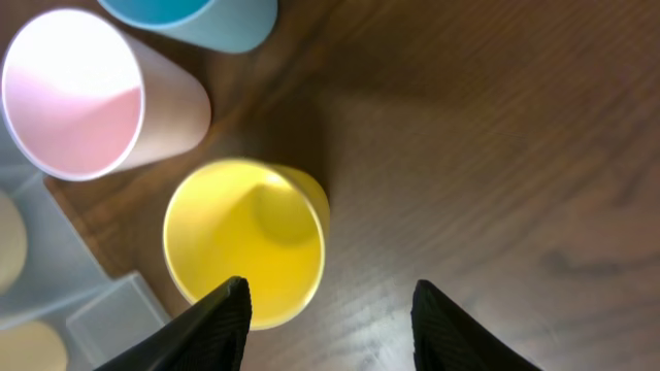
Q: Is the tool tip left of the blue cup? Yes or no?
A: no
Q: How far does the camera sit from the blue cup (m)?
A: About 0.167m.
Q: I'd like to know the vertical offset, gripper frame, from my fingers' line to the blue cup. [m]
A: Offset is 0.074m up.
